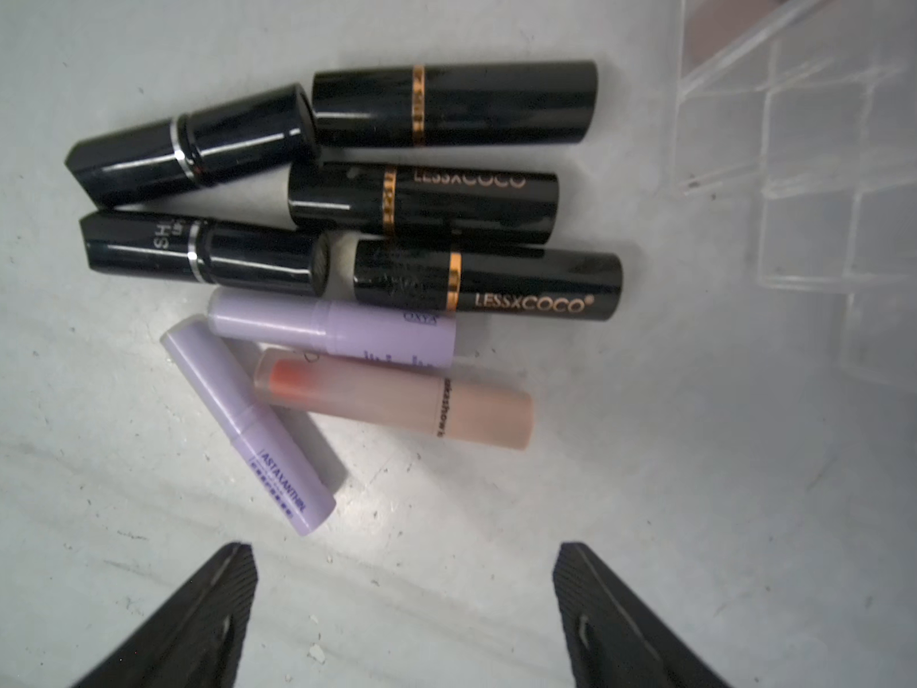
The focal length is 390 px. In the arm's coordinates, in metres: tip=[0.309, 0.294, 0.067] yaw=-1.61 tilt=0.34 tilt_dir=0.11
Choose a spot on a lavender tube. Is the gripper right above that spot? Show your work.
Lavender tube: at (253, 428)
Spot straight below the gripper: (412, 468)
Gap right in the image ≈ -0.055 m
Gap up in the image ≈ 0.018 m
Image right, in the arm's axes = (cos(yaw), sin(yaw)) = (cos(-1.61), sin(-1.61)) = (-0.039, -0.999)
Image up, in the arm's axes = (-sin(yaw), cos(yaw)) = (0.999, -0.039)
Move = gap right · image right + gap up · image up = -0.055 · (-0.039, -0.999) + 0.018 · (0.999, -0.039) = (0.020, 0.054) m
Target = tip + move = (0.309, 0.294) + (0.020, 0.054) = (0.329, 0.348) m
Distance to move = √(0.020² + 0.054²) = 0.058 m
Lined up (within 0.02 m)? 0.058 ≥ 0.02, so no
